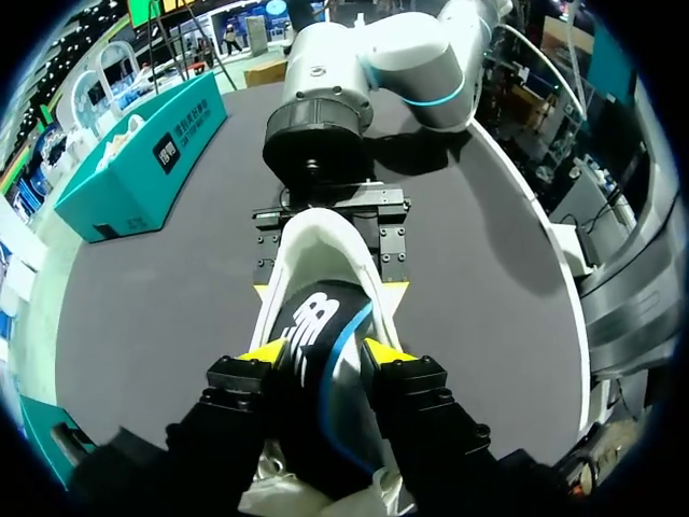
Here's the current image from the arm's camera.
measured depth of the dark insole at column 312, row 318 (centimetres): 12.0
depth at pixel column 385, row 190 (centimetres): 16.7
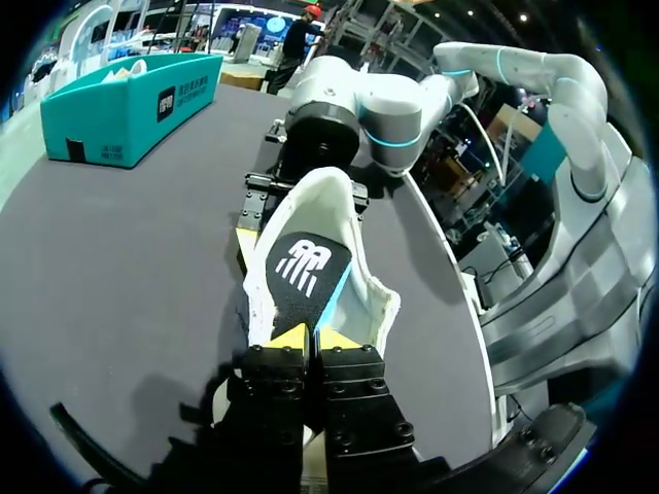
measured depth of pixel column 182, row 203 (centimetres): 22.9
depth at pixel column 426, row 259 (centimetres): 36.8
